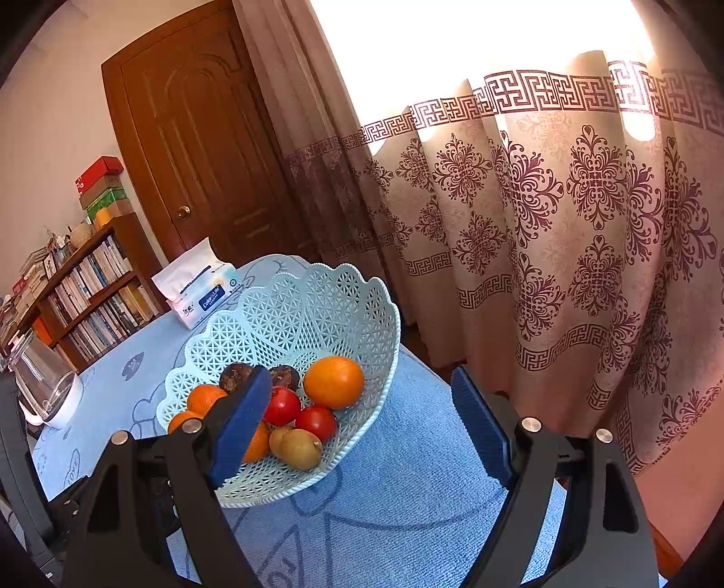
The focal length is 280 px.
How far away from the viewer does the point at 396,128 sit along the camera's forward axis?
0.594m

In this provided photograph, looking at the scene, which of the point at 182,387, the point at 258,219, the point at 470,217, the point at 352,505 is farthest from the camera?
the point at 258,219

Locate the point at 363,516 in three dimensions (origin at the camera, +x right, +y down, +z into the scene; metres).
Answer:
(0.002, 0.124, 0.121)

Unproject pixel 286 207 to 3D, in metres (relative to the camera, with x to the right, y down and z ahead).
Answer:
(-0.368, -0.446, 1.317)

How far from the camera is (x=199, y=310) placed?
392 millimetres

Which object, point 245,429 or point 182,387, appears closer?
point 245,429

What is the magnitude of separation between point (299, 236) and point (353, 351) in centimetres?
124.6

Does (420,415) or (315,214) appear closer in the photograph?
(420,415)

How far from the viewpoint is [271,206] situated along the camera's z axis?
1.288 meters

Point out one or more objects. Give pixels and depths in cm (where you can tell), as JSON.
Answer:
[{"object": "curtain", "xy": [566, 235], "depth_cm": 27.8}, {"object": "basket", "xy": [290, 317], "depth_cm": 27.4}, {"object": "glass jug", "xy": [43, 385]}]

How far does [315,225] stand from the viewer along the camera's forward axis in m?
1.111

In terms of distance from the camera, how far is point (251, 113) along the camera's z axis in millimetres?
1068

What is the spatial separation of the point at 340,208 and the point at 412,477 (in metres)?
0.974

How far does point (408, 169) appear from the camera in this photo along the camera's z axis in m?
0.649

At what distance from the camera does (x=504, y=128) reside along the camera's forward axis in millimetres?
241

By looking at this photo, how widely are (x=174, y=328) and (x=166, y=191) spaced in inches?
42.41

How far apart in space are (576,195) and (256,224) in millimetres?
1328

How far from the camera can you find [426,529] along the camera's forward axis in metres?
0.103
